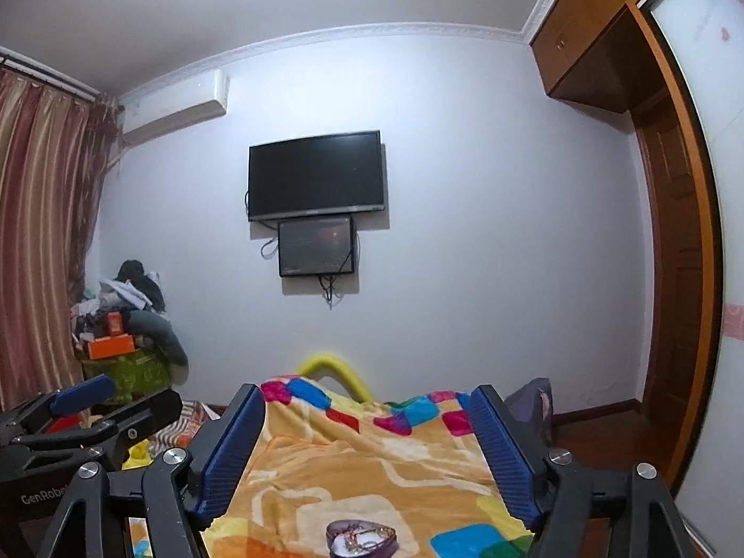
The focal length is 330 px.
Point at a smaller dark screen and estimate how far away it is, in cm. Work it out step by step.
Location: (316, 248)
Edge pixels: (277, 251), (356, 245)
Size in the image = sqrt((356 - 277)^2 + (251 - 245)^2) = 79 px
Actual size ≈ 40.3 cm
Depth = focal length * actual size / size in the image = 330 * 40.3 / 79 = 168.3 cm
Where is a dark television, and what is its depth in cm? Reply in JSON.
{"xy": [316, 174], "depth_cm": 156.4}
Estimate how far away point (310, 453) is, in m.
0.67
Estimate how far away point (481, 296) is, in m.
1.63
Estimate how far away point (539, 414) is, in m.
1.37
